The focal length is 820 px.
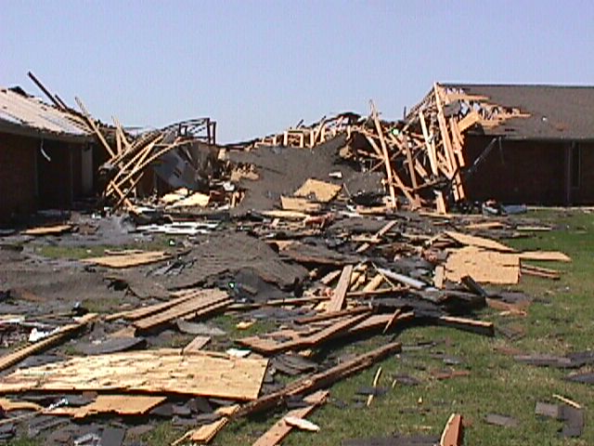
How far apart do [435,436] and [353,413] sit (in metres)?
0.72

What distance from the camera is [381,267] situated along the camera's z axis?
1205cm

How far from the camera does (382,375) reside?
23.2 feet

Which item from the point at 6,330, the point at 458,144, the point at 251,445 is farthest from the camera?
the point at 458,144

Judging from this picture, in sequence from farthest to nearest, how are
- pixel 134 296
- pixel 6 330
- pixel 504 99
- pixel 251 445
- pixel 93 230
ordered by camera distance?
pixel 504 99 > pixel 93 230 > pixel 134 296 > pixel 6 330 > pixel 251 445

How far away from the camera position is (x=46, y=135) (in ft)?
67.7

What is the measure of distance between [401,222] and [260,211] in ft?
14.7

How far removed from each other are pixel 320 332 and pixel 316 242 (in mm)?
6660

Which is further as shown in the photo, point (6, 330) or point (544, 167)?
point (544, 167)

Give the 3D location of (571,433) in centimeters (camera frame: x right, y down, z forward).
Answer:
(189, 145, 566)

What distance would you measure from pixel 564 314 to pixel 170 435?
575 centimetres

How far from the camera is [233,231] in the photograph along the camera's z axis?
16672 mm

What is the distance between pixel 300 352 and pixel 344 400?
4.33 ft

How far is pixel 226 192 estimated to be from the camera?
2653 centimetres

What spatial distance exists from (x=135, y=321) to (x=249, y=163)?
61.4 feet

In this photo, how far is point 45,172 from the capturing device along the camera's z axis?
23984 millimetres

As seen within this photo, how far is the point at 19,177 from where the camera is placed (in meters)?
20.2

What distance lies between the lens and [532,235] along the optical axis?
18.1 meters

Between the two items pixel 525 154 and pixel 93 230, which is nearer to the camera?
pixel 93 230

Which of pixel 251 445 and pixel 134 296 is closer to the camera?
pixel 251 445

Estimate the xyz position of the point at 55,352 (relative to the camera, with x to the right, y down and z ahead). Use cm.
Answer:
(-226, 121, 769)

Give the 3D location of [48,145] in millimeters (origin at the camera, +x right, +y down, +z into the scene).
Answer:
(-7212, -2251, 23891)

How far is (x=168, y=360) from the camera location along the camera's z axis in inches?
275
